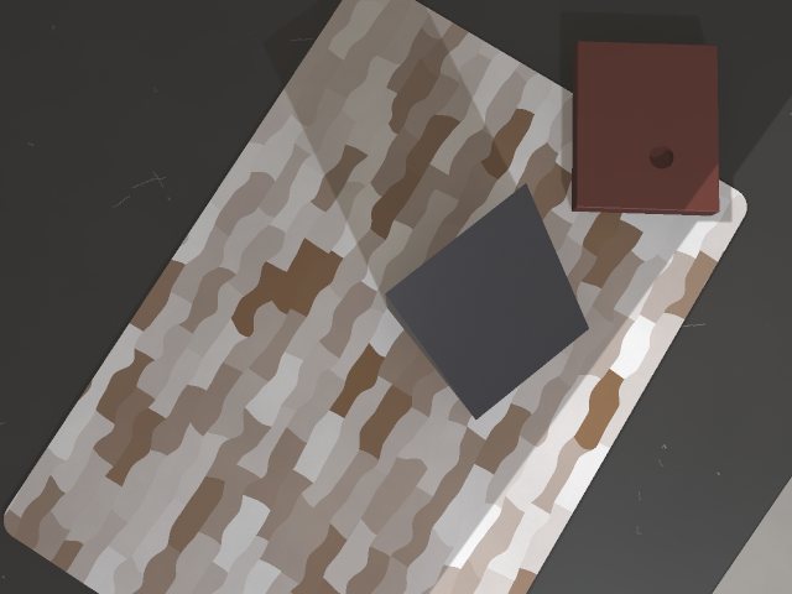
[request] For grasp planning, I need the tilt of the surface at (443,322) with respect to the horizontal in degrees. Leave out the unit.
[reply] 45
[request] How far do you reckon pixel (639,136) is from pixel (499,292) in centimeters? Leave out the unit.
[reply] 12
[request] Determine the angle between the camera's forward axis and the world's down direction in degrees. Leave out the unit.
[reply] 6
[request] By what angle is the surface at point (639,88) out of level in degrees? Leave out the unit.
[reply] 0
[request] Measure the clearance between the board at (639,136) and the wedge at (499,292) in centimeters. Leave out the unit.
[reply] 3
